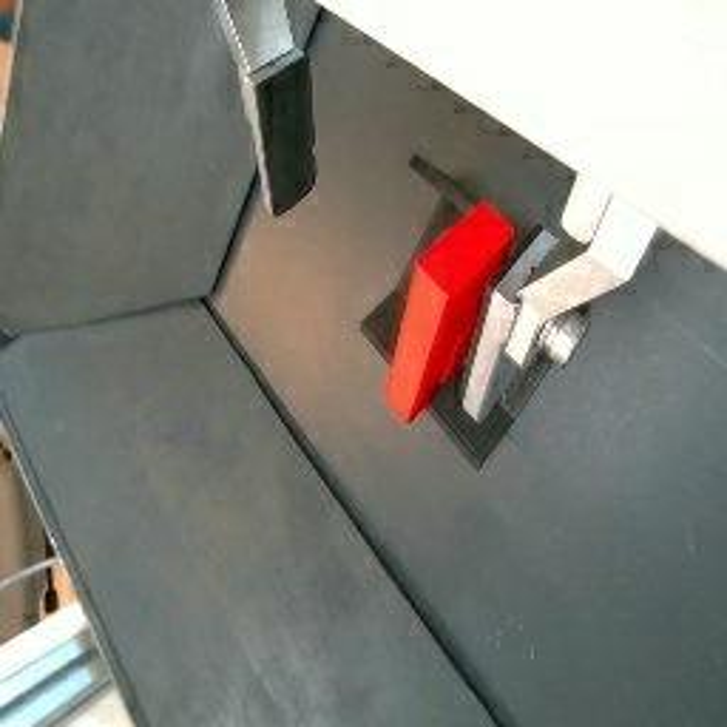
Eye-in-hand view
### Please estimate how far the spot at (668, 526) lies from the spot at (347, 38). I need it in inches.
Approximately 14.3 in.

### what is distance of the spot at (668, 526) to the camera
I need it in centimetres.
Roughly 28.1 cm.

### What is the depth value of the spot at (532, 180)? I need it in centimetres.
The depth is 30.7 cm.

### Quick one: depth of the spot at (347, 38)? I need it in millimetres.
About 371 mm.

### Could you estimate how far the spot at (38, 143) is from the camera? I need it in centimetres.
The spot at (38, 143) sits about 40.1 cm away.

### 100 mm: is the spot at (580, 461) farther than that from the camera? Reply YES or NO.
YES.

